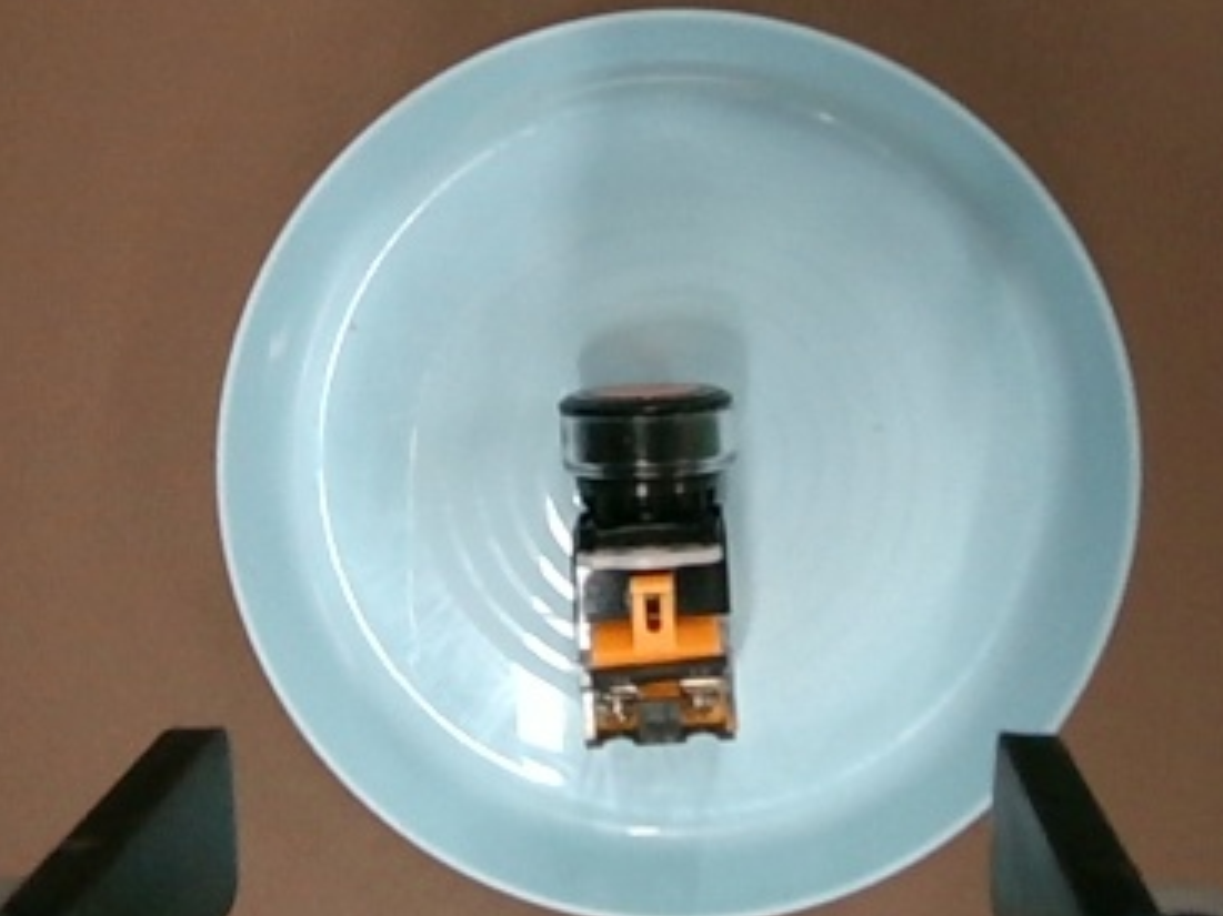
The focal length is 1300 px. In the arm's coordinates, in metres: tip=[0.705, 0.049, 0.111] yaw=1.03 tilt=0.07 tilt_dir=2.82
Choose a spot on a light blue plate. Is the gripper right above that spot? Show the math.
Light blue plate: pixel (681, 194)
Going straight down, the gripper lands at: (649, 638)
Gap right in the picture: about 0.006 m
Gap up in the picture: about 0.085 m
Picture right, in the arm's axes = (cos(yaw), sin(yaw)) = (cos(1.03), sin(1.03)) = (0.515, 0.857)
Picture up, in the arm's axes = (-sin(yaw), cos(yaw)) = (-0.857, 0.515)
Move = gap right * picture right + gap up * picture up = 0.006 * (0.515, 0.857) + 0.085 * (-0.857, 0.515) = (-0.070, 0.049) m
Target = tip + move = (0.705, 0.049) + (-0.070, 0.049) = (0.635, 0.098) m
Distance to move = sqrt((-0.070)^2 + 0.049^2) = 0.085 m
Lined up (within 0.02 m)? 0.085 >= 0.02, so no
